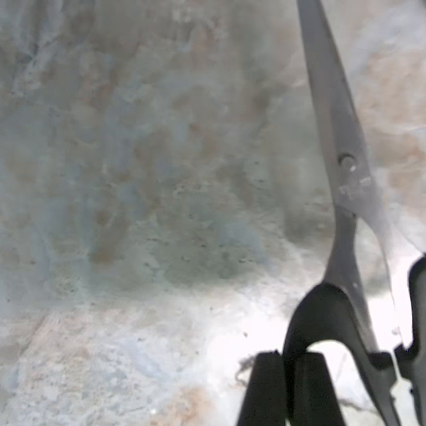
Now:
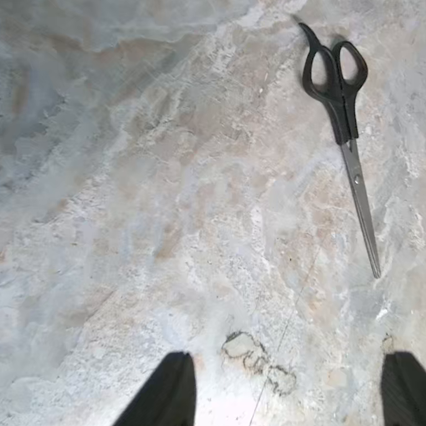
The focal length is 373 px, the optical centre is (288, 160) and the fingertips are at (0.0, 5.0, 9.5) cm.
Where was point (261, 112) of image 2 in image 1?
out of view
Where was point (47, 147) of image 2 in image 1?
out of view
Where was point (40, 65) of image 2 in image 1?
out of view
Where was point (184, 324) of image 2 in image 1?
[165, 350]
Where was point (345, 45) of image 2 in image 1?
out of view
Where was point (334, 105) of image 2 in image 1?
out of view
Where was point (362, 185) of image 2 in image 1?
out of view
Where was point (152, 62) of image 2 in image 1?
out of view
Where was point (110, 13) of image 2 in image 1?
out of view
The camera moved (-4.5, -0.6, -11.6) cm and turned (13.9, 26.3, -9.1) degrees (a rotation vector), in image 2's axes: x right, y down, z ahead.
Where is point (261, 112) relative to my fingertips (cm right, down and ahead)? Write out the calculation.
Match in image 1: out of view, so can't triangulate
Depth by eye: about 21.8 cm
Right of the camera: about -1.6 cm
Down from the camera: about -2.6 cm
Offset = (right, down, depth) - fingertips = (-1.6, -2.6, 21.8) - (0.0, 5.0, 9.5) = (-1.6, -7.6, 12.3) cm
If I closed now, would that point be between the fingertips? no
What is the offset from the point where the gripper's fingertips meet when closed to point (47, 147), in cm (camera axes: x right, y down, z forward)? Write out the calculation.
Match in image 1: out of view, so can't triangulate
Depth by eye: about 16.3 cm
Right of the camera = (x - centre x) * depth / focal length = (47 - 288) * 16.3 / 373 = -10.5 cm
Down from the camera = (y - centre y) * depth / focal length = (147 - 160) * 16.3 / 373 = -0.6 cm
Offset = (right, down, depth) - fingertips = (-10.5, -0.6, 16.3) - (0.0, 5.0, 9.5) = (-10.5, -5.6, 6.8) cm
If I closed now, would that point be between the fingertips? no
